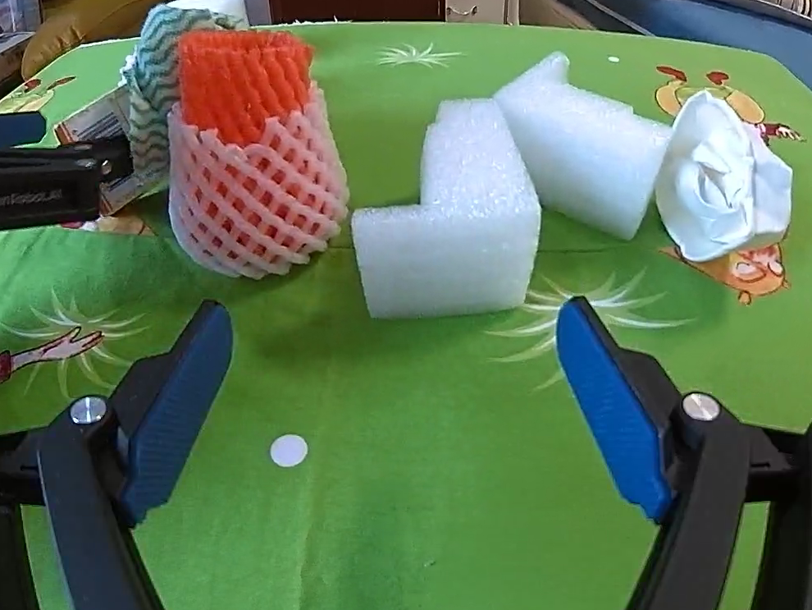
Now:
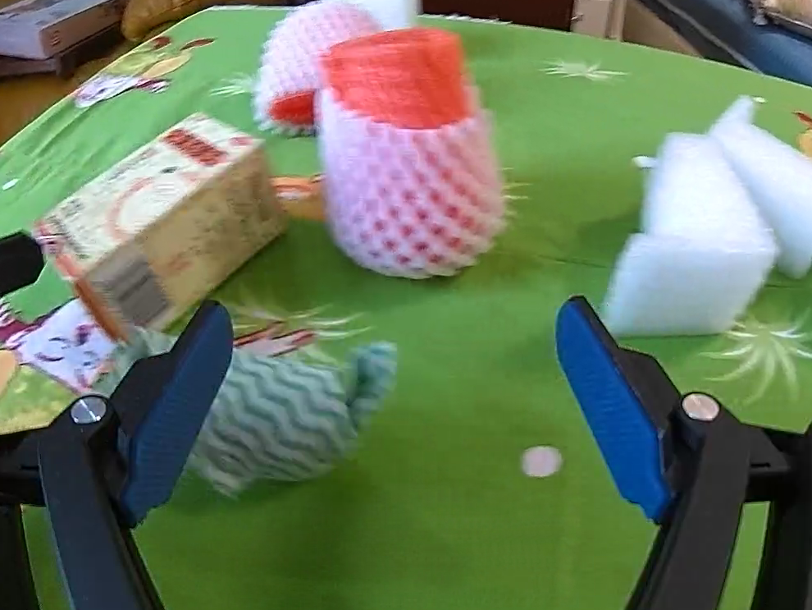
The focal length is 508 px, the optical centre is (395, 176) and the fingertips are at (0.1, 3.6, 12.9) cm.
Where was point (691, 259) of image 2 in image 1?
[436, 229]
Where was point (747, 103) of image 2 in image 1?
[558, 60]
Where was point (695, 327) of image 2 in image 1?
[474, 305]
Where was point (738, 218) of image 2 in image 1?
[499, 179]
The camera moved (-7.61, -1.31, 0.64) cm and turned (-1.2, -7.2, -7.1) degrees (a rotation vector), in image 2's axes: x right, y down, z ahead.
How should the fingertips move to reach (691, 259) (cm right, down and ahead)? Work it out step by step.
In image 1: (436, 229)
Lens distortion: too large to triangulate
Estimated depth ~ 15.9 cm
Right of the camera ~ 10.7 cm
Down from the camera ~ 3.0 cm
From the fingertips = (right, down, depth) - fingertips = (10.7, 3.0, 15.9) - (0.1, 3.6, 12.9) = (10.6, -0.6, 3.0) cm
Is that point where the fingertips would close? no
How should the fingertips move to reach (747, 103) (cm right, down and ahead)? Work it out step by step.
In image 1: (558, 60)
Lens distortion: too large to triangulate
Estimated depth ~ 24.1 cm
Right of the camera ~ 20.5 cm
Down from the camera ~ -4.3 cm
From the fingertips = (right, down, depth) - fingertips = (20.5, -4.3, 24.1) - (0.1, 3.6, 12.9) = (20.4, -7.9, 11.2) cm
Is that point where the fingertips would close? no
